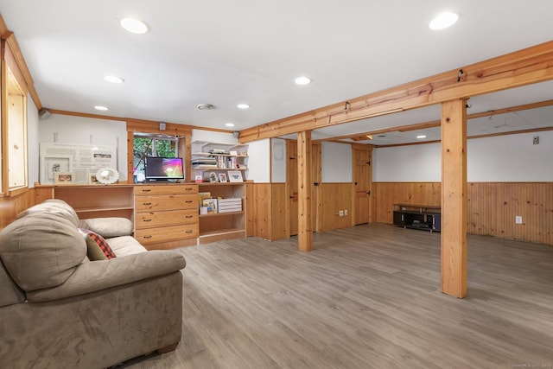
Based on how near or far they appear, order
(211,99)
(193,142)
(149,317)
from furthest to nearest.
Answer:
(193,142)
(211,99)
(149,317)

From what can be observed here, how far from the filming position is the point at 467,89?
249cm

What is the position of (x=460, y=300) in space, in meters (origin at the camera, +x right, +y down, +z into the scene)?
(1.79, 1.12, 2.58)

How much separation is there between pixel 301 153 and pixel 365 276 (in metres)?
2.14

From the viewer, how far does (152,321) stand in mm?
1734

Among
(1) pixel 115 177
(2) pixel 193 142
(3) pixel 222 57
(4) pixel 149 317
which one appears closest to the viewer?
(4) pixel 149 317

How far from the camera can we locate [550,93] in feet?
9.00

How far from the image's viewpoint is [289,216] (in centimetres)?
557

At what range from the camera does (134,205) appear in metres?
4.30

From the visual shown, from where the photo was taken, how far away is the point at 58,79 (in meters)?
2.76

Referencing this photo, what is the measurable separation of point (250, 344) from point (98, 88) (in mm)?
3136

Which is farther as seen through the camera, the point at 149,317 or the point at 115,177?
the point at 115,177

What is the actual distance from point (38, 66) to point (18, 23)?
796 mm

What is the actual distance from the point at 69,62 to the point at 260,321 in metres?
2.83

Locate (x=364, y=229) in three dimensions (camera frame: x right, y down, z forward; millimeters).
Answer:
(2104, 1078, 6367)

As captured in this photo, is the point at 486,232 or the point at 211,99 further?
the point at 486,232

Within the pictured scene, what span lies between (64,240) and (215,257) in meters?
2.76

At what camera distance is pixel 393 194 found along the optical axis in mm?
7113

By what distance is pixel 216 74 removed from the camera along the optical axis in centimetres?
264

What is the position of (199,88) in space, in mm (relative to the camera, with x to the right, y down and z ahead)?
(-887, -1101, 3045)

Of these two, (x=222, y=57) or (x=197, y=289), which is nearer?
(x=222, y=57)

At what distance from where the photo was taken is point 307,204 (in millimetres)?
4445

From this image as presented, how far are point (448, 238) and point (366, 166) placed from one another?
4748mm
